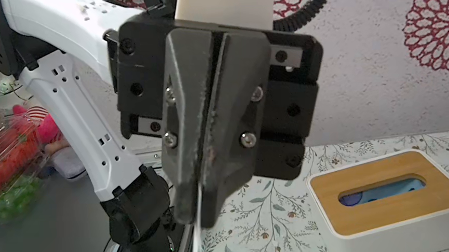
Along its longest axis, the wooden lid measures 0.171 m.
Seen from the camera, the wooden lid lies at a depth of 0.445 m.
